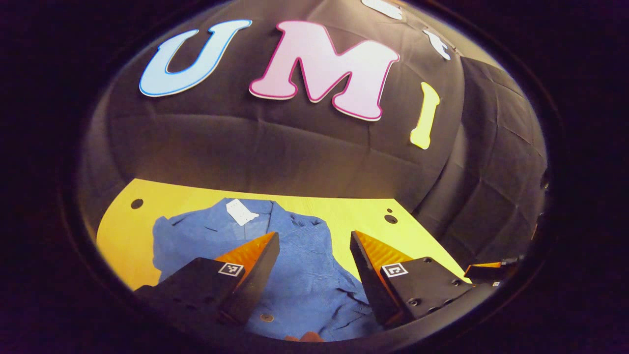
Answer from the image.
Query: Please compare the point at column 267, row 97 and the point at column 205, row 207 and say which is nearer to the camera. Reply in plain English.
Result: The point at column 267, row 97, by the look of it.
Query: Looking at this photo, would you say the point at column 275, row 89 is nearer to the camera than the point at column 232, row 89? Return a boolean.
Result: False
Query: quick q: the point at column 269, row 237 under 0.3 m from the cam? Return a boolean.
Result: True
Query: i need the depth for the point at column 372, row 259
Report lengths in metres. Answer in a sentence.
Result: Its depth is about 0.089 m.
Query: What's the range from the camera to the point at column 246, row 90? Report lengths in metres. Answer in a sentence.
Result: It's 0.270 m away.
